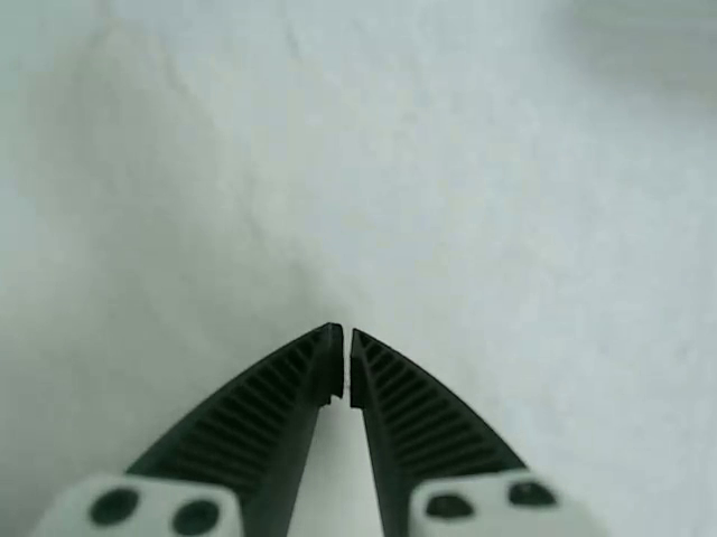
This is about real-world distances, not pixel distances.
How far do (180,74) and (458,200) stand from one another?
87 mm

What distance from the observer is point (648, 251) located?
5.44 inches

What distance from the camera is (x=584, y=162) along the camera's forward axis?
0.141 metres

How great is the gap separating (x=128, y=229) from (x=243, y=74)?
0.055m

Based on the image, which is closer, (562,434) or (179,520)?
(179,520)

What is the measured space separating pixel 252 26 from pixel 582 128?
0.323 ft

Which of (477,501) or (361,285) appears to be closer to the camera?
(477,501)

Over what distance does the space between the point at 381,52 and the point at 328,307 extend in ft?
0.245

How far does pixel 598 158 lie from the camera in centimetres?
14.1

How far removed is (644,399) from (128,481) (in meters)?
0.123

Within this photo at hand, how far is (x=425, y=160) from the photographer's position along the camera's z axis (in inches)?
5.59

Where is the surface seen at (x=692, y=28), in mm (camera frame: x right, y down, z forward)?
(93, -69, 145)

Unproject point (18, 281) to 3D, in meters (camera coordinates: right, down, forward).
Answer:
(-0.097, 0.003, 0.140)

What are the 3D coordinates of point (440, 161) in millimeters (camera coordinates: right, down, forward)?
(20, -30, 142)

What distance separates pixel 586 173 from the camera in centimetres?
14.1

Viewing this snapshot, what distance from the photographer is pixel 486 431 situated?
93mm

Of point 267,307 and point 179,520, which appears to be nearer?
point 179,520

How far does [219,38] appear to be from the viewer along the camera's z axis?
5.77 inches

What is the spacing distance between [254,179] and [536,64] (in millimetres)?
86

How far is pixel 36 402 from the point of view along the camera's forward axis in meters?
0.136

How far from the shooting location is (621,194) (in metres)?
0.140
